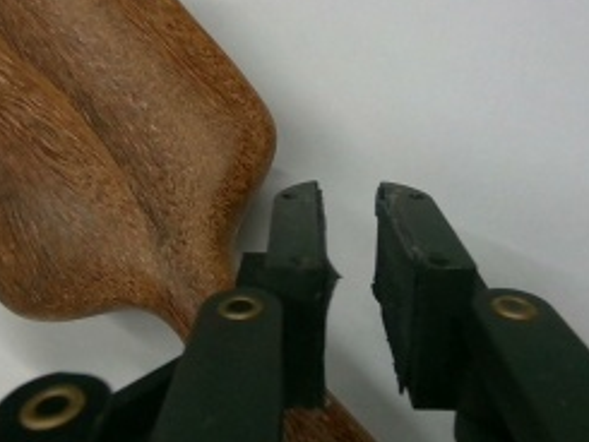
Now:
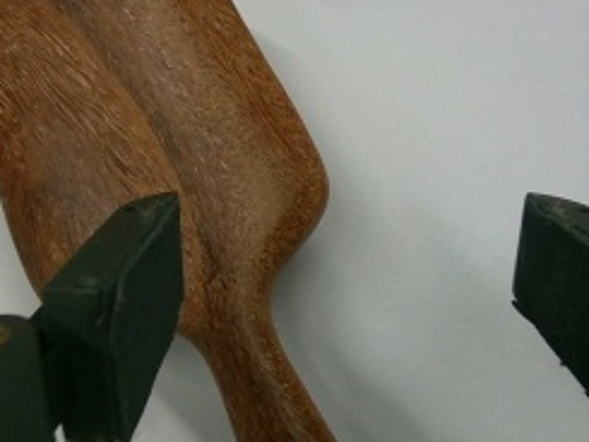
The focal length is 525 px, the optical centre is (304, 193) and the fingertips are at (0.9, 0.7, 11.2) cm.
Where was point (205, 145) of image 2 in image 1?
[131, 112]
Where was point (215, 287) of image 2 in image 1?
[165, 253]
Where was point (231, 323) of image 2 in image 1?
[189, 286]
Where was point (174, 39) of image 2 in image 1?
[84, 13]
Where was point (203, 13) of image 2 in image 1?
out of view
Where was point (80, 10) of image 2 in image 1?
out of view
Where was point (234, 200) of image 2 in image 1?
[170, 161]
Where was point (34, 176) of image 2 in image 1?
out of view
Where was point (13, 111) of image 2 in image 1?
out of view
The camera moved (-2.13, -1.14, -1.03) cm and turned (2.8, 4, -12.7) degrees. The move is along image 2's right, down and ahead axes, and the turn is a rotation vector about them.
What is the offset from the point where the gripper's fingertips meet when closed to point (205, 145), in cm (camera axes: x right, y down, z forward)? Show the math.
Same point in image 1: (131, 112)
Lens distortion: small
With the camera's turn undone = (131, 112) rotated by (-2.8, -4, 12.7) degrees = (111, 96)
Shift in x = 111 - 205 = -94 px
Pixels from centre = 111 - 304 = -193 px
Depth = (focal length · move right - pixels from centre · move ahead) / shift = (525 · (-2.13) - (-193) · (-1.03)) / (-94) = (-1118.25 - 198.79) / (-94) = -1317.04 / (-94) = 14.0 cm
Right of the camera = (x - centre x) · depth / focal length = (205 - 304) · 14.0 / 525 = -2.6 cm
Down from the camera = (y - centre y) · depth / focal length = (145 - 193) · 14.0 / 525 = -1.3 cm
From the fingertips = (right, down, depth) - fingertips = (-2.6, -1.3, 14.0) - (0.9, 0.7, 11.2) = (-3.5, -2.0, 2.8) cm
Would closing now pinch that exact spot? no
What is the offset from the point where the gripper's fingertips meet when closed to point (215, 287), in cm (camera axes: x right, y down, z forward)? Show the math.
Same point in image 1: (165, 253)
Lens distortion: small
With the camera's turn undone = (165, 253) rotated by (-2.8, -4, 12.7) degrees = (111, 243)
Shift in x = 111 - 215 = -104 px
Pixels from centre = 111 - 304 = -193 px
Depth = (focal length · move right - pixels from centre · move ahead) / shift = (525 · (-2.13) - (-193) · (-1.03)) / (-104) = (-1118.25 - 198.79) / (-104) = -1317.04 / (-104) = 12.7 cm
Right of the camera = (x - centre x) · depth / focal length = (215 - 304) · 12.7 / 525 = -2.2 cm
Down from the camera = (y - centre y) · depth / focal length = (287 - 193) · 12.7 / 525 = 2.3 cm
From the fingertips = (right, down, depth) - fingertips = (-2.2, 2.3, 12.7) - (0.9, 0.7, 11.2) = (-3.1, 1.6, 1.5) cm
Would closing now pinch that exact spot? no
